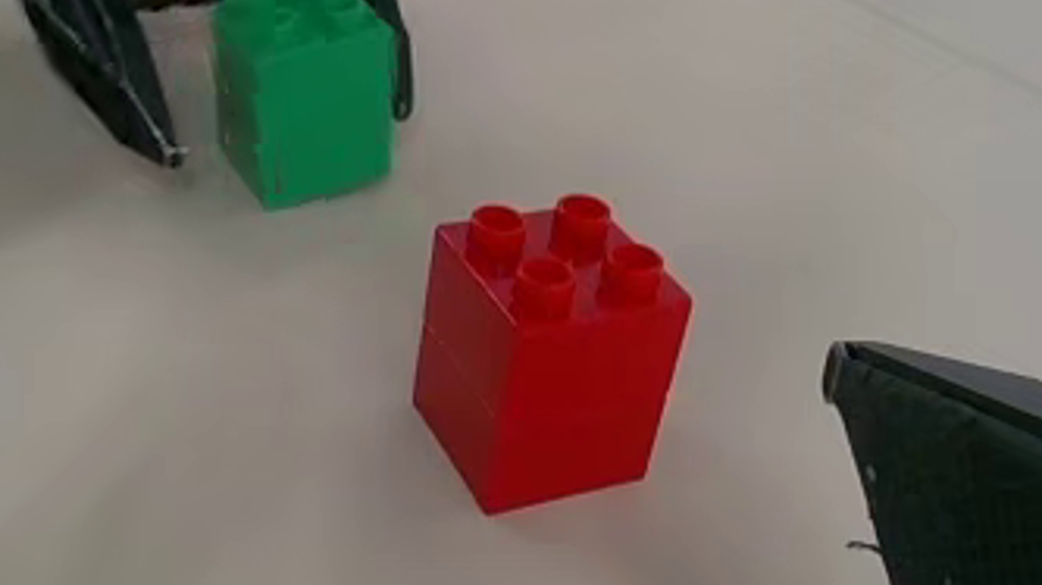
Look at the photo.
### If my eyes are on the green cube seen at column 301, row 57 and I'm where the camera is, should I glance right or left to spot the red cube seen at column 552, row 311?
Right.

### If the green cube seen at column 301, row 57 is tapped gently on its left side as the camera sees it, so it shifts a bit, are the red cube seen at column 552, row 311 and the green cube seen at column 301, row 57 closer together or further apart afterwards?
Closer together.

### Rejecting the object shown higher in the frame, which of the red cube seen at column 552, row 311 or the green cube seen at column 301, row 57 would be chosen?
The red cube.

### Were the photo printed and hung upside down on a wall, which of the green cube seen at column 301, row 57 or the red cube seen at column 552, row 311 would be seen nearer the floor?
The green cube.

